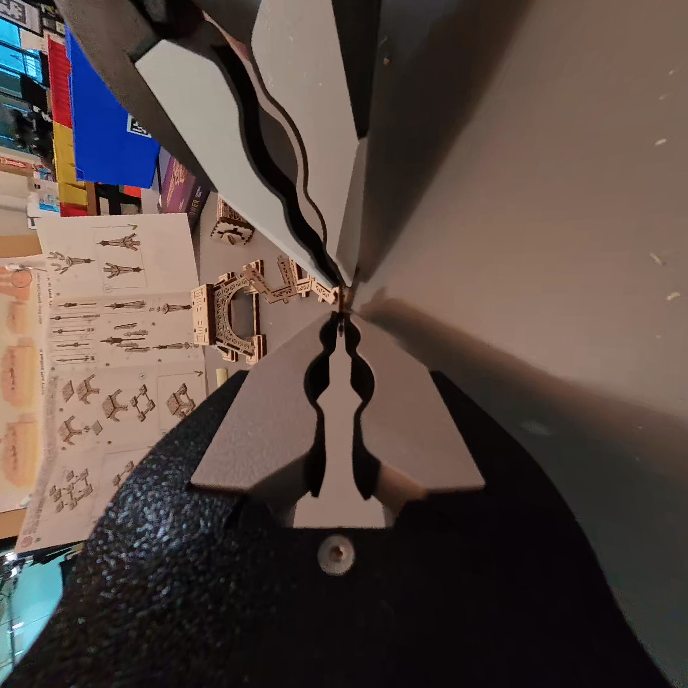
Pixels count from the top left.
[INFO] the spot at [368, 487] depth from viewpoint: 0.074 metres
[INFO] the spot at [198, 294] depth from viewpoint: 0.242 metres
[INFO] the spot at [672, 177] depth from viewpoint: 0.076 metres
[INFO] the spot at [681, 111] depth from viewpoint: 0.074 metres
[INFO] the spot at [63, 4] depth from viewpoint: 0.084 metres
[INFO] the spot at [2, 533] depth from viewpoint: 0.312 metres
